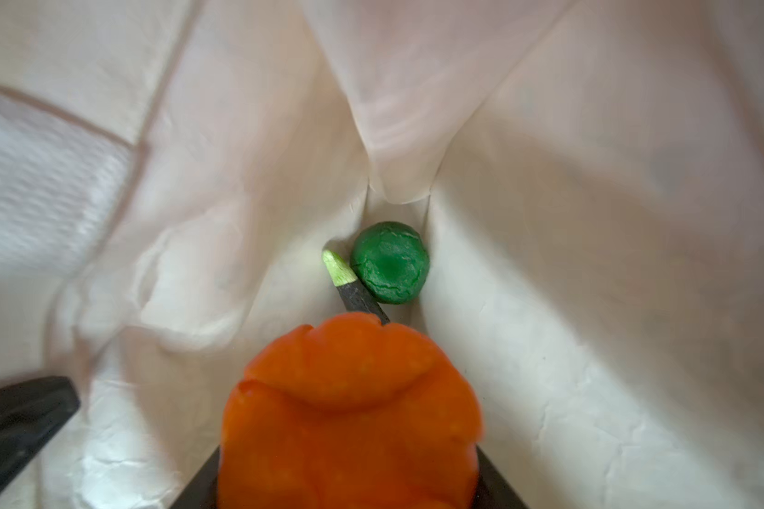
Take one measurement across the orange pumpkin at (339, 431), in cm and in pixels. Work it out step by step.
True size ≈ 5.9 cm
Edges: (221, 431), (481, 431)
Size in pixels = 481 - 221 = 260 px
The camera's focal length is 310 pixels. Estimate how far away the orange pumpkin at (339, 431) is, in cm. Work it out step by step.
Depth = focal length × true size / size in pixels = 310 × 5.9 / 260 = 7.0 cm
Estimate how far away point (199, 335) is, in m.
0.159
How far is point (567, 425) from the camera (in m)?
0.155
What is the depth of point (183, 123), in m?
0.079
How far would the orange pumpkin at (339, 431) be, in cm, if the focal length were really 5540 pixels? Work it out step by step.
Depth = focal length × true size / size in pixels = 5540 × 5.9 / 260 = 125.7 cm
